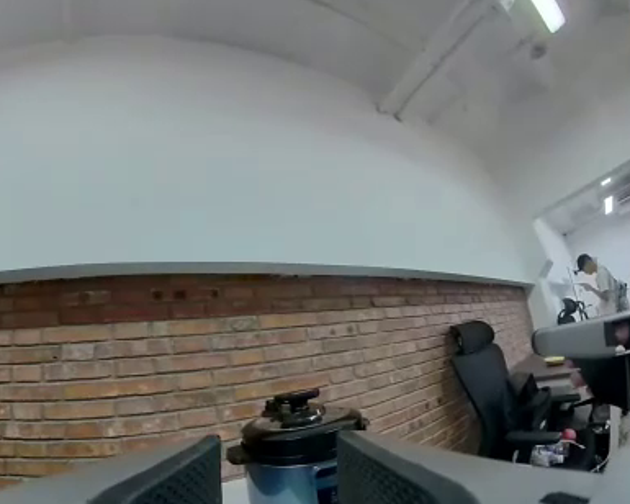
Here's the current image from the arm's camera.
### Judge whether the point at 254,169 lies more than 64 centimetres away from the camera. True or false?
true

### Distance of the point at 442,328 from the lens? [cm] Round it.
129 centimetres from the camera.

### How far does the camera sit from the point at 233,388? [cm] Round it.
The point at 233,388 sits about 66 centimetres away.

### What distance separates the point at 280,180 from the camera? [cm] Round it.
About 100 centimetres from the camera.

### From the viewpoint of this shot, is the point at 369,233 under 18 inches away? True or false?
false

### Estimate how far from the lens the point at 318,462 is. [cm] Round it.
The camera is 28 centimetres from the point at 318,462.

